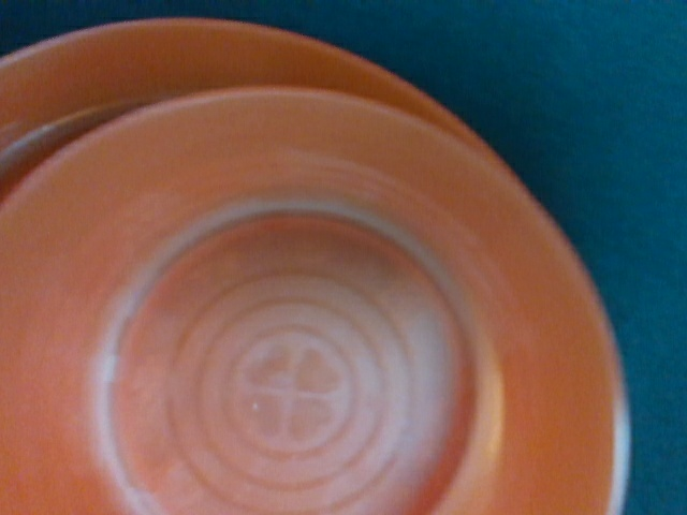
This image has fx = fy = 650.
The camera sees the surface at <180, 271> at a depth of six inches.
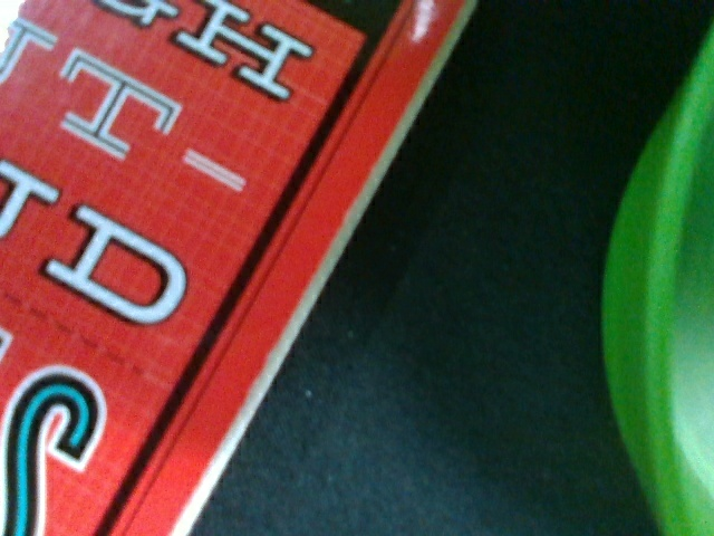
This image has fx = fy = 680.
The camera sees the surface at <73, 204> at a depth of three inches.
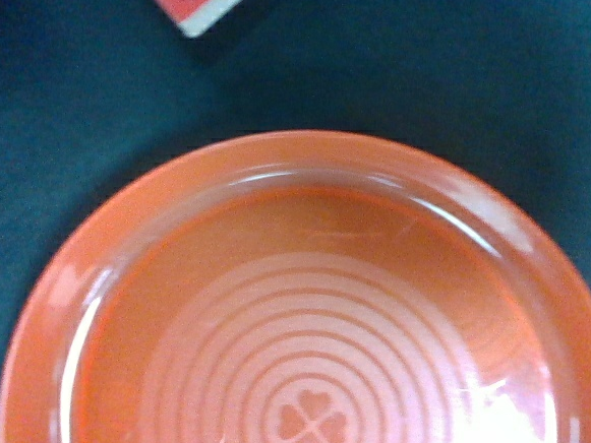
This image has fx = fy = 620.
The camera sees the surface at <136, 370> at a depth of eight inches.
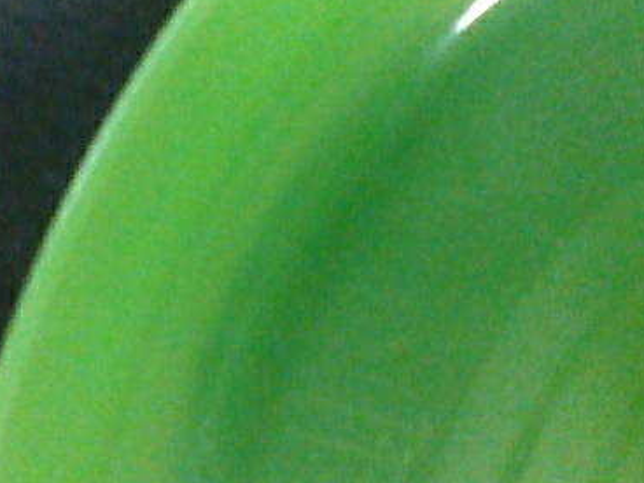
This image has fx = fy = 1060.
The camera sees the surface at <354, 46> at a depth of three inches.
